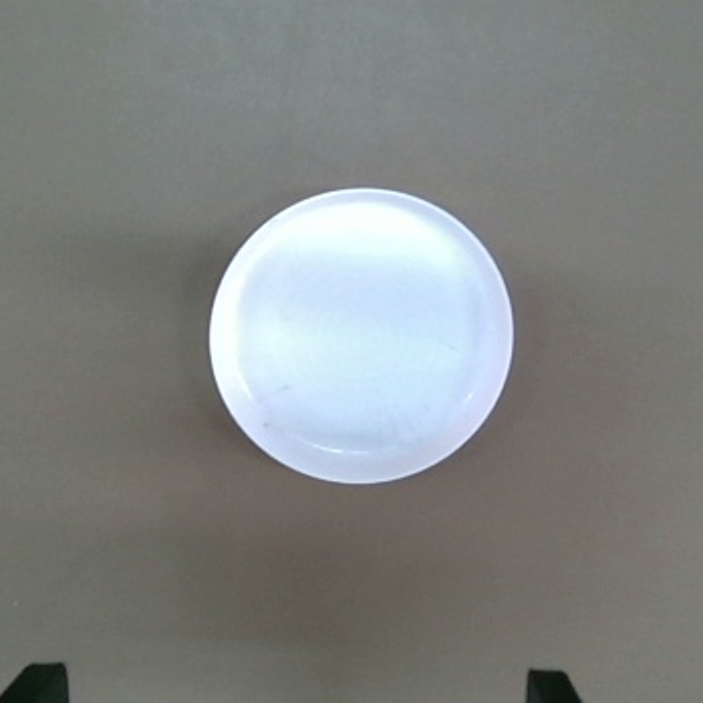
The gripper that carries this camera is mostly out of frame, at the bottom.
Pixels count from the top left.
Q1. Does reaching the pink plate at pixel (361, 339) mean moving the hand left or right? Answer in a sentence.
A1. I'd say right.

Q2. How far forward along the tool axis does the pink plate at pixel (361, 339) sit relative to the gripper's fingertips? Tell me briefly.
A2. Something like 337 millimetres.

Q3. If I want the jaws centered on the pink plate at pixel (361, 339) vertically in the wrist view, how far up or down do I go? Answer in a sentence.
A3. Moving 62 millimetres up aligns it.

